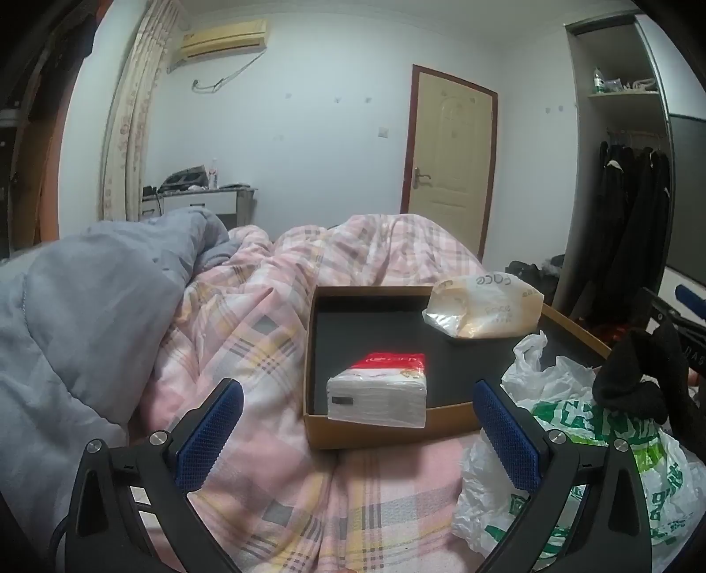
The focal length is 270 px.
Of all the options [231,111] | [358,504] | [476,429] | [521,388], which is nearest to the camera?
[358,504]

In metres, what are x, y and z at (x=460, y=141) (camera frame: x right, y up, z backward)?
(0.919, 1.409, -1.995)

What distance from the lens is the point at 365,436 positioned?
152 mm

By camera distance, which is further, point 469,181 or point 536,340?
point 469,181

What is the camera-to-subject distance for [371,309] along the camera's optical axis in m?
0.351

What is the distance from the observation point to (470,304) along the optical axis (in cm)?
30.1

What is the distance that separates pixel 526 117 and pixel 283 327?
2.584 m

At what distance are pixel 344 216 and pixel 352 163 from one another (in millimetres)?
445

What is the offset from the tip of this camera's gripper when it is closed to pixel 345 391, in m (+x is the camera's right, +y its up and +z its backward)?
(-0.006, -0.012, -0.003)

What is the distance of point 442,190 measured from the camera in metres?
2.154

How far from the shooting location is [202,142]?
1664 mm

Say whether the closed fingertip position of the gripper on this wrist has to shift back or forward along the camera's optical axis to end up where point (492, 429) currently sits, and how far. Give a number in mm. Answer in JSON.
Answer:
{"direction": "back", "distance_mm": 46}

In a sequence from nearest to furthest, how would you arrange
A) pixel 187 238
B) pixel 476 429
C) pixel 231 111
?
pixel 476 429 < pixel 187 238 < pixel 231 111

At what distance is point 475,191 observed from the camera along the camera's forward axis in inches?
86.22

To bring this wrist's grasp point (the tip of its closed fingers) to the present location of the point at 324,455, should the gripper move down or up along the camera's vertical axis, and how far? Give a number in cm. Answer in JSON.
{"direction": "down", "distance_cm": 6.9}

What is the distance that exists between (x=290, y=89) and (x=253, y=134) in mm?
482

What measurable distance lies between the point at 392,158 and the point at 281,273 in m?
2.065

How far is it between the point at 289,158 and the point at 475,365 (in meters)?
2.109

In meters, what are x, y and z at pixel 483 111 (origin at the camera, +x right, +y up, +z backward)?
(1.189, 1.763, -1.891)

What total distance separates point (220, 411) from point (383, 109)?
237.1 centimetres

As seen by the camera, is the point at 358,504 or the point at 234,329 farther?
the point at 234,329

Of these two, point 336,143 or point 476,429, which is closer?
point 476,429

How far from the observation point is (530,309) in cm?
28.7

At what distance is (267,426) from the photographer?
138 mm

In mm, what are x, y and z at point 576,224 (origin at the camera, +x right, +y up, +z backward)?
(993, 339, -893)

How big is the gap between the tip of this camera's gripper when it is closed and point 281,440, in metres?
0.064

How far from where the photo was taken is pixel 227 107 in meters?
1.597
